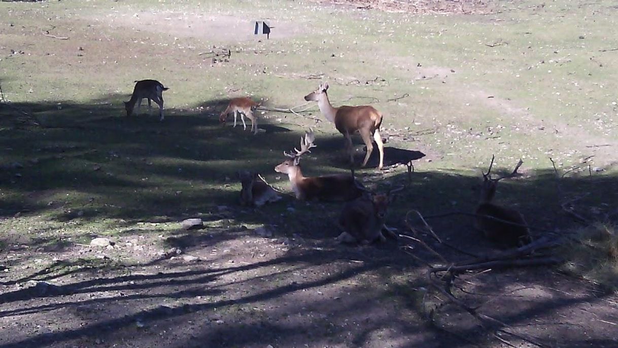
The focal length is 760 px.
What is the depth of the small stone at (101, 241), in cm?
714.5
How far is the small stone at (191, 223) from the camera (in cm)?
783.6
